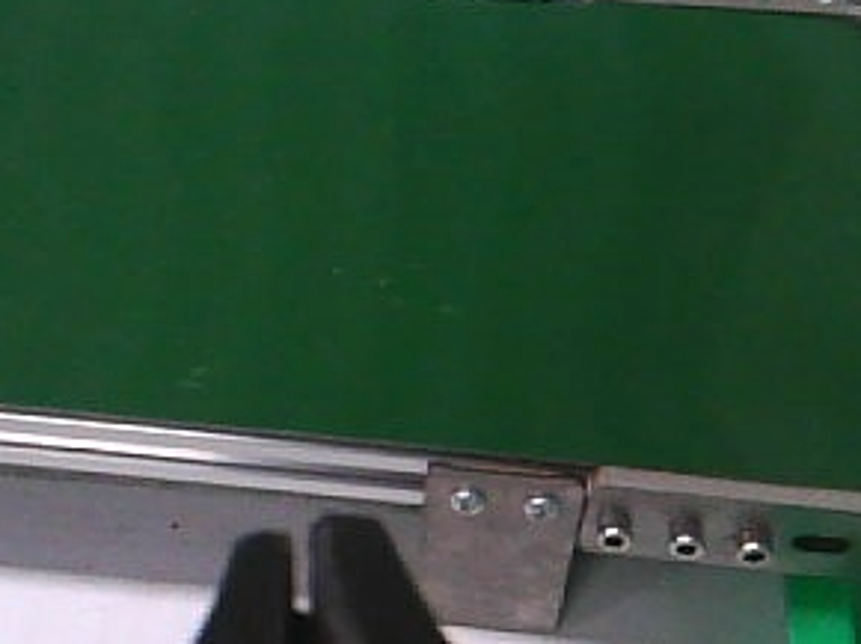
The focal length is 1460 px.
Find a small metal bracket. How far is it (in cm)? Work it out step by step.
Pixel: (497, 520)
Edges: (426, 540), (571, 552)
Apparent span = √((571 - 426)² + (552 - 540)²) = 145 px
True span ≈ 3.1 cm
Depth = focal length · true span / apparent span = 1460 · 3.1 / 145 = 31.2 cm
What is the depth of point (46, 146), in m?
0.361
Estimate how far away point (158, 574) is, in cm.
36.3
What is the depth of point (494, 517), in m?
0.312
